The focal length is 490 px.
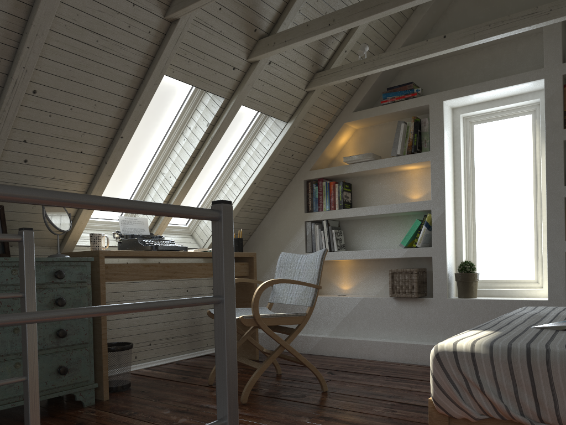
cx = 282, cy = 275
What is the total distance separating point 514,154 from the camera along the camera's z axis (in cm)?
334

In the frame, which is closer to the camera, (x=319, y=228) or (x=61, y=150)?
(x=61, y=150)

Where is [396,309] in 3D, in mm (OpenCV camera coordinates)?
(815, 242, 3486)

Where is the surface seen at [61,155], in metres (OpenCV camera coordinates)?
(-1.14, -0.62, 2.51)

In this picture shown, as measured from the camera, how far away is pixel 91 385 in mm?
2504

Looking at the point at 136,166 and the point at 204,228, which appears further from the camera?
the point at 204,228

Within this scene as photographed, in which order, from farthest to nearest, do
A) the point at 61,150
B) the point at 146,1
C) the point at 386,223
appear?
the point at 386,223 > the point at 61,150 > the point at 146,1

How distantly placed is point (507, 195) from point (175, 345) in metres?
2.63

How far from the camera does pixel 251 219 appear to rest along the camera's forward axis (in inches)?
160

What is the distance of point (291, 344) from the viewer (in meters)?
3.95

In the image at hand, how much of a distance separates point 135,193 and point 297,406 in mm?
1852

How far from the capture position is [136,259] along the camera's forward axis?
11.3 ft

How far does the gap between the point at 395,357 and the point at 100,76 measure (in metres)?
2.51

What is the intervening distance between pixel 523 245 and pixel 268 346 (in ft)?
6.82

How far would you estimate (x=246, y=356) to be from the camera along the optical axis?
12.1ft

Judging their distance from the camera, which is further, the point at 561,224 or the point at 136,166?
the point at 136,166

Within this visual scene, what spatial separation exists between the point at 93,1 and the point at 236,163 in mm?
1722

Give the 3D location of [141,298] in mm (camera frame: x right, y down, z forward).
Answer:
(-1006, 162, 3462)

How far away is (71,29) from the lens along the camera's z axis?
2.08m

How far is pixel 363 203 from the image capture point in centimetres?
384

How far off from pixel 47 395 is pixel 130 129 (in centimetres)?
142

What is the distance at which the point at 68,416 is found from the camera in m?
2.33

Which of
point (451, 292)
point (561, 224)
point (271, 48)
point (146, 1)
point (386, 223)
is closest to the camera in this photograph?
point (146, 1)
